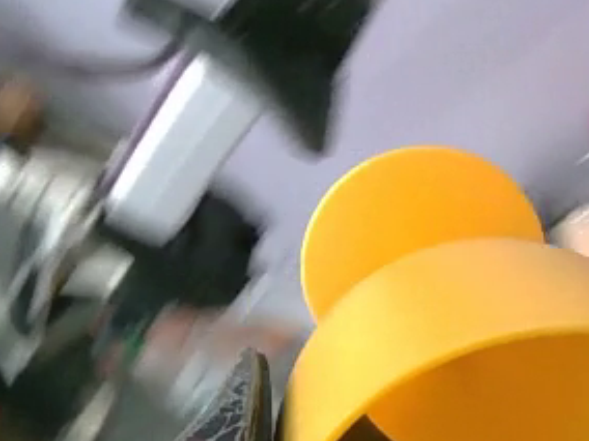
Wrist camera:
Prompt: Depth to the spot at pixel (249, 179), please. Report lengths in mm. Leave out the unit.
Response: 1005

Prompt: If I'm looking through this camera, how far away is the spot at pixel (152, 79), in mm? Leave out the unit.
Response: 921

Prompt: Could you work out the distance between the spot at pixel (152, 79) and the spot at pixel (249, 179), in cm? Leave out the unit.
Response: 17.1

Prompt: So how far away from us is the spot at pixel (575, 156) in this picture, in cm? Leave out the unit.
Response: 93.7

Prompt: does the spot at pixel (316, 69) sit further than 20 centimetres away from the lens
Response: yes

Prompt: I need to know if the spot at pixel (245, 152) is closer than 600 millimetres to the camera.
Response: no

